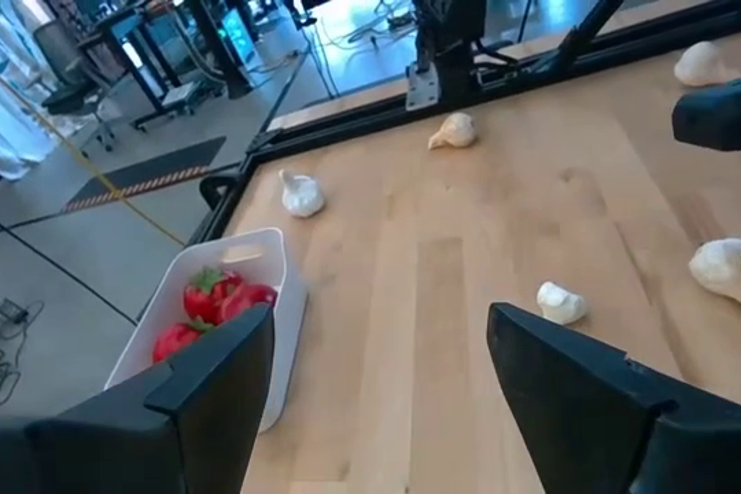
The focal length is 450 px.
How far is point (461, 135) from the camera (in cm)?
58.0
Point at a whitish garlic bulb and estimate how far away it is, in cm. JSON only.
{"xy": [303, 201], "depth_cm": 59.8}
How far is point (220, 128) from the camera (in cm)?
380.1
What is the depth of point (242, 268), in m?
0.507
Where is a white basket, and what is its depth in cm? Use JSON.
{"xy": [266, 268], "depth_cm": 49.5}
